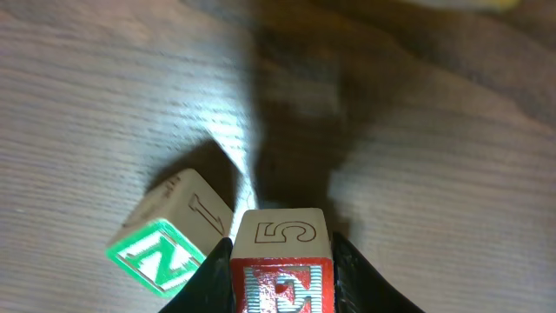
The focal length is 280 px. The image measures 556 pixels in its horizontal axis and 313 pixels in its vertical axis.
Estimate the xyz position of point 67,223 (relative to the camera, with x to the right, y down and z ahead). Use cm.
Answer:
(-9.6, 3.2, 12.9)

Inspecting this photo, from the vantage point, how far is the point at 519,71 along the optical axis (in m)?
0.091

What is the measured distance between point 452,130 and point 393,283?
84mm

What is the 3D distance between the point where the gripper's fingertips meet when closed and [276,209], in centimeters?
1.8

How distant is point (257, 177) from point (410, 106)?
0.062m

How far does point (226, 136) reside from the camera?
0.346ft

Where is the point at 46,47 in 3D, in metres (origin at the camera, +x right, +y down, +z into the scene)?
(-0.076, -0.036, 0.092)

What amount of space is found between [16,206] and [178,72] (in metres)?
0.102

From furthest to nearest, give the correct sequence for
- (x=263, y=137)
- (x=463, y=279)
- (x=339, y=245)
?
(x=463, y=279), (x=263, y=137), (x=339, y=245)

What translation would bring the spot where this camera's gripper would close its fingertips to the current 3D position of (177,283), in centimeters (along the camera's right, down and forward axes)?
(-3.5, 1.1, 0.5)

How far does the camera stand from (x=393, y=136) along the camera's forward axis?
10.3 centimetres

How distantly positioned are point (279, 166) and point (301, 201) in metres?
0.019

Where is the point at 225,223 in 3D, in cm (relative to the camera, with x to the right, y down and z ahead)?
(-2.0, 2.7, 11.3)

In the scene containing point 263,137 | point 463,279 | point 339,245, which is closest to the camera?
point 339,245

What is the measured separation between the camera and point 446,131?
0.102 meters

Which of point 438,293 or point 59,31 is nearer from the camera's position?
point 59,31

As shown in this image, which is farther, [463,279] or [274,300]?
[463,279]

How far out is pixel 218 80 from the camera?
9.6 cm

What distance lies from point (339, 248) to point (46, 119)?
0.114 meters

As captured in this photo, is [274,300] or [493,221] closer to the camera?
[274,300]

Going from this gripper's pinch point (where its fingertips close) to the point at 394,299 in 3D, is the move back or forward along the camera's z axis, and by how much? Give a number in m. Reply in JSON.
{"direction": "back", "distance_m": 0.039}

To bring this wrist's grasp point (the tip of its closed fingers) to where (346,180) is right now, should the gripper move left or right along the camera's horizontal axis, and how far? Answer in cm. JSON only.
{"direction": "right", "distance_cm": 2.9}

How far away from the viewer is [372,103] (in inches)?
3.85

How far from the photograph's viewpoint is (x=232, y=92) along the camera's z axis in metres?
0.097

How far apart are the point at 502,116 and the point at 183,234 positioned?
117 mm

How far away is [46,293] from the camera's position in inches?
6.07

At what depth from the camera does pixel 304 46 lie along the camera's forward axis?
9.0cm
